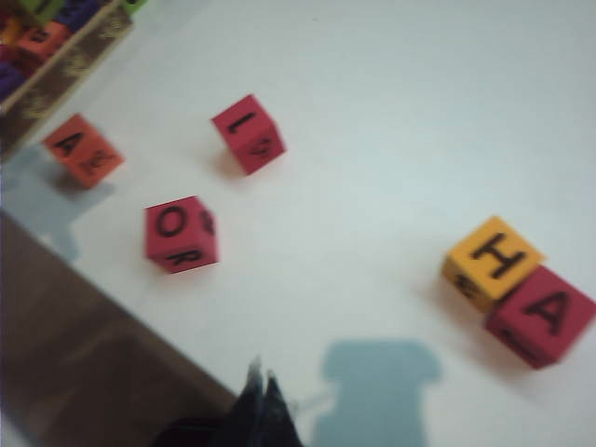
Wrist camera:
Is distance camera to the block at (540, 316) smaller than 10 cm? No.
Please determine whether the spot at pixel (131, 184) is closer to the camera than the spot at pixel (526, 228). No.
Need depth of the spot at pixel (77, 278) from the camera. 133.4 cm or so.
